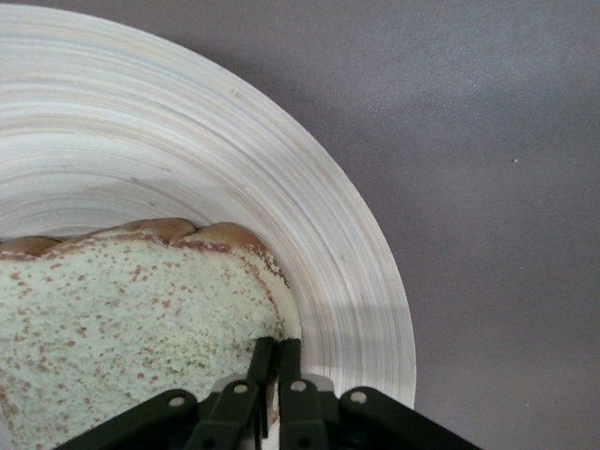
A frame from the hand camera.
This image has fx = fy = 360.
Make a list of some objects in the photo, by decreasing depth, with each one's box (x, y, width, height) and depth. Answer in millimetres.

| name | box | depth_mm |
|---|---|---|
| bread slice | [0, 218, 300, 232] | 145 |
| round white wooden plate | [0, 5, 416, 401] | 134 |

